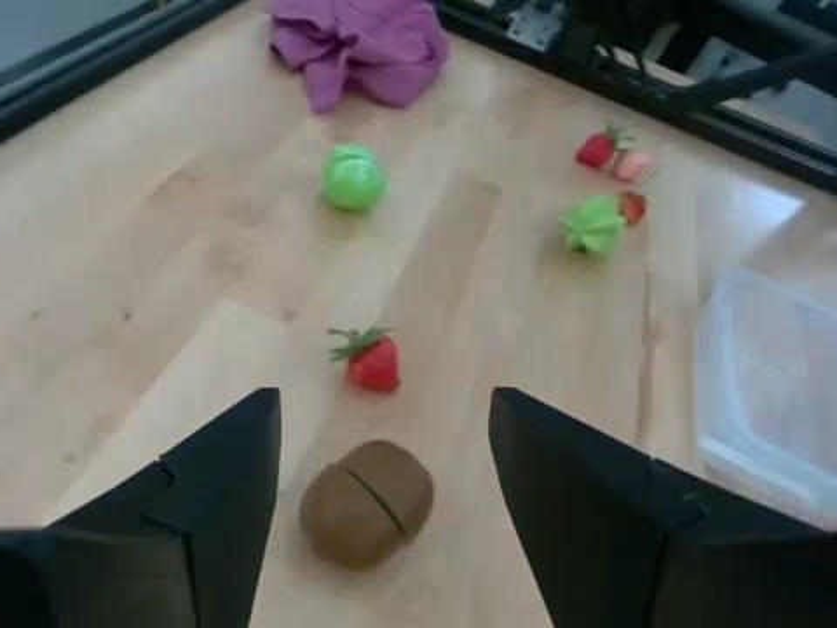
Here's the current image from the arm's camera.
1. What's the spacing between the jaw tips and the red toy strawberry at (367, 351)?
22.9 cm
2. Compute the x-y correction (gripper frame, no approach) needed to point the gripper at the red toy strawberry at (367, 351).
right: 0.5 cm, then down: 7.8 cm
